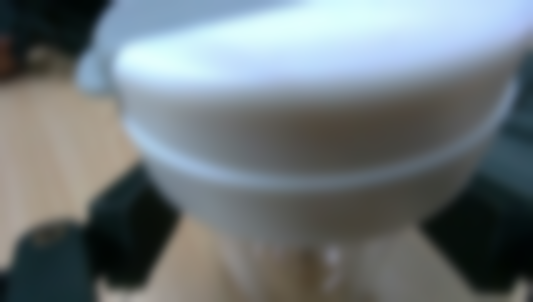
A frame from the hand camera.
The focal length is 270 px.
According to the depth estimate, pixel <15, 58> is 29 cm from the camera.
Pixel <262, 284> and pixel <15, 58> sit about 35 cm from each other.
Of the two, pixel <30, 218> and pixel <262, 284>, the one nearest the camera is pixel <262, 284>.
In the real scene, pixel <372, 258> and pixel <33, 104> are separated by 33 cm, point to point.
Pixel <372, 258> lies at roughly 12 cm from the camera.
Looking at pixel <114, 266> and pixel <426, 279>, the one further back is pixel <426, 279>.
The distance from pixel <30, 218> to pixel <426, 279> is 22 cm.
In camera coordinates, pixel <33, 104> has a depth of 27 cm.
